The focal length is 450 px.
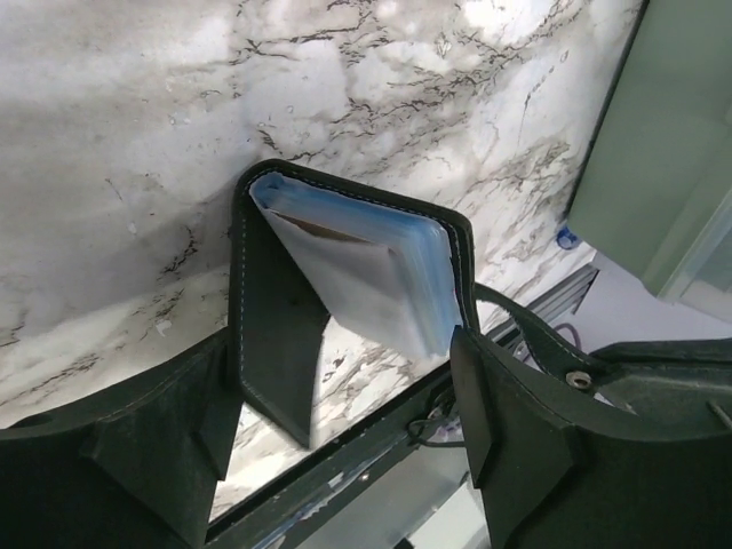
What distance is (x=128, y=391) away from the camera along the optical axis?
8.9 cm

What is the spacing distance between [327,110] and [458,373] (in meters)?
0.11

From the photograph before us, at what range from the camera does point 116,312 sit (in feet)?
0.49

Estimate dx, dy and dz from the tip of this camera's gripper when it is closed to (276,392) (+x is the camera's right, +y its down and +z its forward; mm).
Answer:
(-26, 20, 5)

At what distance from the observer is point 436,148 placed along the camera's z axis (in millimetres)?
228

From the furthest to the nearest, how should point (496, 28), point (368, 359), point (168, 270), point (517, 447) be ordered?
point (368, 359) > point (496, 28) > point (168, 270) > point (517, 447)

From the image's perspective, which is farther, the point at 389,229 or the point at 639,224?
the point at 639,224

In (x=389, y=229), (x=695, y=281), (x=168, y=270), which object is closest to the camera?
(x=389, y=229)

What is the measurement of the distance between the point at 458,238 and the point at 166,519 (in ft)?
0.33

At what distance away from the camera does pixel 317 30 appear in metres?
0.14

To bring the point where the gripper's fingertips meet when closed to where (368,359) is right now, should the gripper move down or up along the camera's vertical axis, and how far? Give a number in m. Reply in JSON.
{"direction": "down", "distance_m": 0.036}

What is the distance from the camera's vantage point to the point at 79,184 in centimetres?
12.0

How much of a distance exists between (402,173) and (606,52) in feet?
0.67

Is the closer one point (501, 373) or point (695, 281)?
point (501, 373)

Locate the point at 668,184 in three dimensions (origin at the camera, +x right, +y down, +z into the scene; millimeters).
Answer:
(230, -73, 341)

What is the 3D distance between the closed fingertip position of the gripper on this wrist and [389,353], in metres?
0.19

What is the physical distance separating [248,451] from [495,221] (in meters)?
0.23

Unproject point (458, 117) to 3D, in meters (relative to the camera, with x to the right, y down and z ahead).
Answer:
(0.045, -0.083, 0.227)

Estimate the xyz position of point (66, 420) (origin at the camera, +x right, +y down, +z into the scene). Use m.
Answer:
(-0.049, 0.023, 0.072)

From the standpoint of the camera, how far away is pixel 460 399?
5.84 inches

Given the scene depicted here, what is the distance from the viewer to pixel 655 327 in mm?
675

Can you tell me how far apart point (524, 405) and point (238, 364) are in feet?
0.27

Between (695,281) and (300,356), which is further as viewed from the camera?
(695,281)

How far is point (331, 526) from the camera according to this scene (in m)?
0.46

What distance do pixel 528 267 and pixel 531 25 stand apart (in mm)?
273

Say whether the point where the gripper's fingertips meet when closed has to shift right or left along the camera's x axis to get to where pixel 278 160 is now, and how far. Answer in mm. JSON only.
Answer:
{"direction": "left", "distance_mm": 25}

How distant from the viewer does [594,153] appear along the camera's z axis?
38.6 cm
